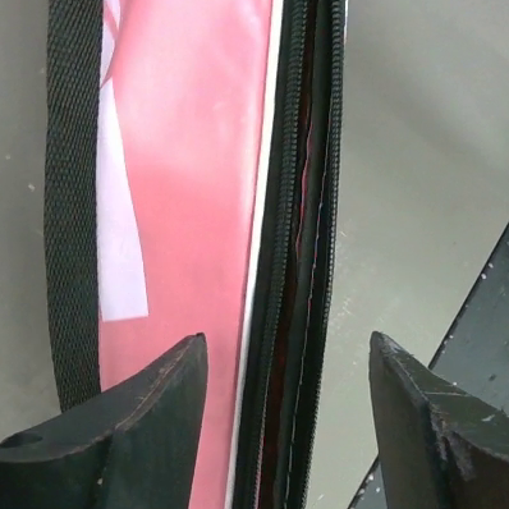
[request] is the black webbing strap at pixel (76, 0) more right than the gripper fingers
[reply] No
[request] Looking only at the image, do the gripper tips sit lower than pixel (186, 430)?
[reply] No
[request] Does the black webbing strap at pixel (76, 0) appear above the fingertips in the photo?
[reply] Yes
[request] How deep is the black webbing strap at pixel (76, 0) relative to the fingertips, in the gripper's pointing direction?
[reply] 8.7 centimeters
